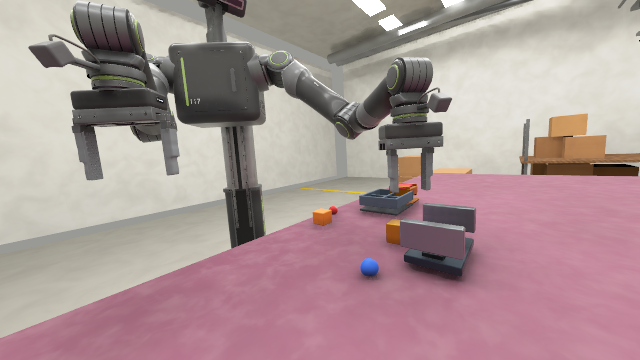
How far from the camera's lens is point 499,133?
5.84 meters

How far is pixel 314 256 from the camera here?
470mm

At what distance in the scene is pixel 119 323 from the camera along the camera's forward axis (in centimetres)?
30.9

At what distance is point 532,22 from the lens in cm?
520.2

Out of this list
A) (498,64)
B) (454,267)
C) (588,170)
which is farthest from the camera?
(498,64)

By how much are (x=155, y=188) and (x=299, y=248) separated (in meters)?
5.40

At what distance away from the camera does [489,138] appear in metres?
5.98

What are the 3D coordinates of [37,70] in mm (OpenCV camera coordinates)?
(-4346, -1684, 3525)

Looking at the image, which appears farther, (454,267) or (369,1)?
(369,1)

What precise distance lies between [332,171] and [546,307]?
9108 mm

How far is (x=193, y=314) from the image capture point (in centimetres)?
31.7

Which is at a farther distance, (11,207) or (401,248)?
(11,207)

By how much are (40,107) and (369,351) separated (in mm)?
5659

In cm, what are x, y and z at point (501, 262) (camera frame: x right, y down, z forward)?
(31.9, 14.5, 40.3)

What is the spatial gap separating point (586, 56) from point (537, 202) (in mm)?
6807

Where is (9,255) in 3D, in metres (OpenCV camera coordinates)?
(-3.909, 0.950, 2.885)

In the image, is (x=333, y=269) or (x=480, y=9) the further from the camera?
(x=480, y=9)

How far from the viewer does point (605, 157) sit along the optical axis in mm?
3341

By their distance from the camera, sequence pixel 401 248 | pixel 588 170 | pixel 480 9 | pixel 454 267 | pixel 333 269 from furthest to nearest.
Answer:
pixel 480 9, pixel 588 170, pixel 401 248, pixel 333 269, pixel 454 267

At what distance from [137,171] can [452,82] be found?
7899 mm

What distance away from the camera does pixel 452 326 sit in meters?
0.27

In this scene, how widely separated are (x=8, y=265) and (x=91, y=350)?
13.326 ft

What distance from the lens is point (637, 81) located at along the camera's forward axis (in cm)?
441.1
